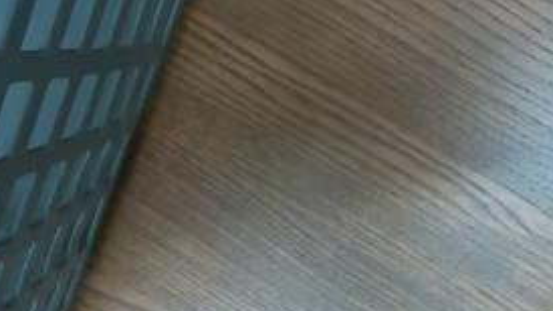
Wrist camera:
depth to the point at (461,35) ... 335mm.
sensor-to-point at (65,110) distance ... 259mm.
far object the point at (515,25) vs the point at (77,15) ... The point at (515,25).
